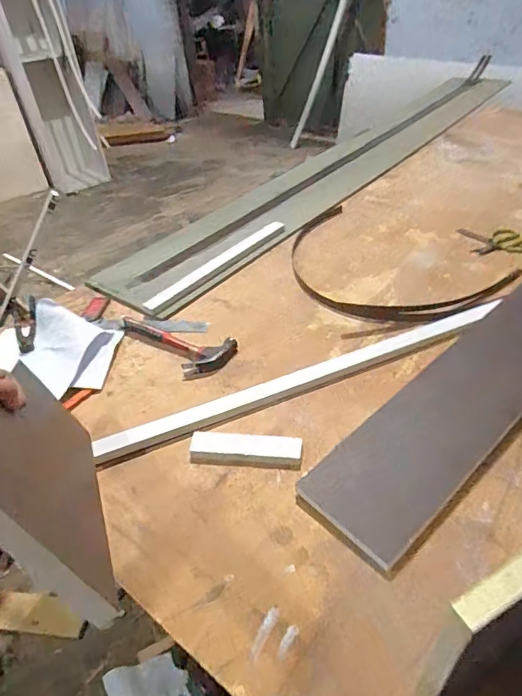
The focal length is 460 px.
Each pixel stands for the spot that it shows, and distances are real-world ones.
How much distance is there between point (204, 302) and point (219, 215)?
0.464 m

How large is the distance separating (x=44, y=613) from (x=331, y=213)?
4.659 feet

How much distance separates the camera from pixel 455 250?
114.8 cm

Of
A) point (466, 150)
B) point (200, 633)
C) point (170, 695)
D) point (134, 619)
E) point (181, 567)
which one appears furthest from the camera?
point (466, 150)

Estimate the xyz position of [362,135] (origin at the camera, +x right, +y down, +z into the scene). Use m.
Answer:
(0.396, -0.826, 1.810)

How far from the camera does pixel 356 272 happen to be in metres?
1.129

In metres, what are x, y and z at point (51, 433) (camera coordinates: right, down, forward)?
(-0.327, 0.134, 0.714)

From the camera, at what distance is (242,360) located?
0.913 metres

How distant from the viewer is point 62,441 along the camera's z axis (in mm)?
716

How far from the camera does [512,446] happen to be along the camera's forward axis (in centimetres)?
68.3

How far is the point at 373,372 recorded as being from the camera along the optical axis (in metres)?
0.843

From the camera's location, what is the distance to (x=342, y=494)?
0.641m

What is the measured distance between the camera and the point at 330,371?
845mm

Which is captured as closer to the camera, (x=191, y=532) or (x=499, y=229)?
(x=191, y=532)

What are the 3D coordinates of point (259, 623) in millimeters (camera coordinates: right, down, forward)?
(-2, 326, 530)

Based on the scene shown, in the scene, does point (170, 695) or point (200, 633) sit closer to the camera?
point (200, 633)

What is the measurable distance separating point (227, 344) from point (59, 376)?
324 millimetres

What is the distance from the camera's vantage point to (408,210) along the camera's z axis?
1350 millimetres

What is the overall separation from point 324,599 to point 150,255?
101.2 cm

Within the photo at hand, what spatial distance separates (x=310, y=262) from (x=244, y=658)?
89.1 cm

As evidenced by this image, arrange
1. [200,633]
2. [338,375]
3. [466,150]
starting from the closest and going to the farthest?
[200,633], [338,375], [466,150]

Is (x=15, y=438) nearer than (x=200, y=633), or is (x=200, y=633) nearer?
(x=200, y=633)

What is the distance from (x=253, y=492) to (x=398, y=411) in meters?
0.260
